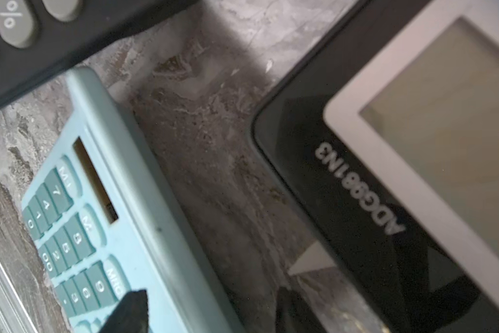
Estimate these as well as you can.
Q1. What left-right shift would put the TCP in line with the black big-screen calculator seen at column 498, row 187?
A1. The horizontal offset in the image from the tool tip to the black big-screen calculator seen at column 498, row 187 is 0.045 m to the right.

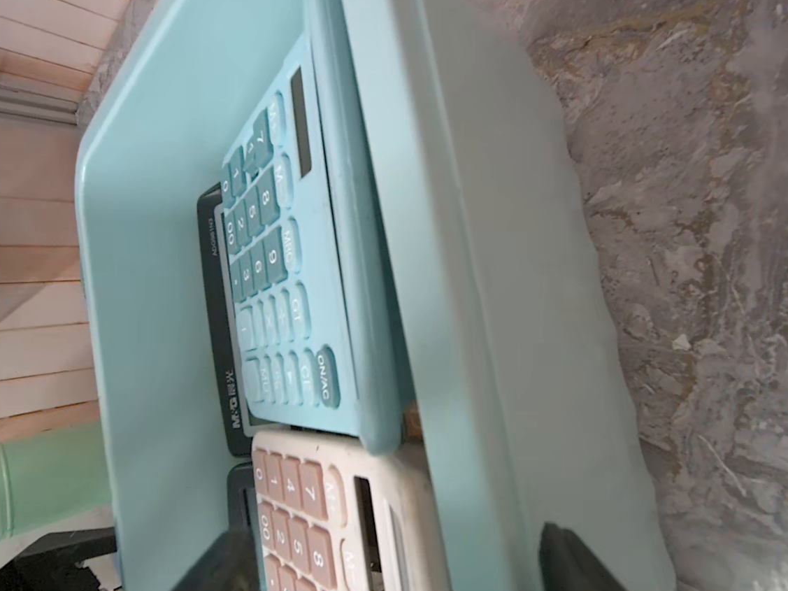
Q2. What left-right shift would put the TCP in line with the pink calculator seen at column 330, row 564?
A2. The horizontal offset in the image from the tool tip to the pink calculator seen at column 330, row 564 is 0.021 m to the left.

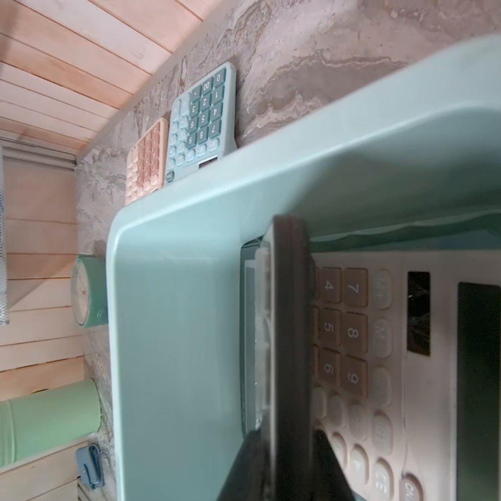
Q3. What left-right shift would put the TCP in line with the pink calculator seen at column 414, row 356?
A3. The horizontal offset in the image from the tool tip to the pink calculator seen at column 414, row 356 is 0.055 m to the right.

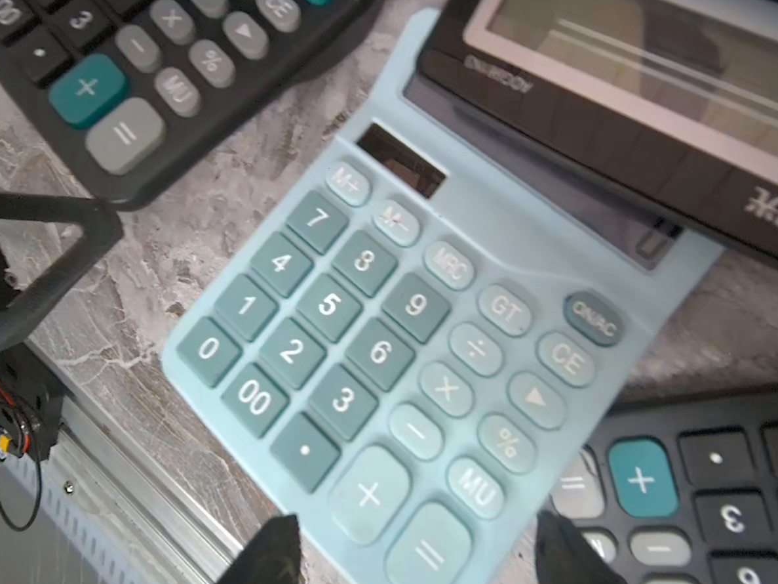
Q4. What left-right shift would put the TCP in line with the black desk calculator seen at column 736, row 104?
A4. The horizontal offset in the image from the tool tip to the black desk calculator seen at column 736, row 104 is 0.072 m to the right.

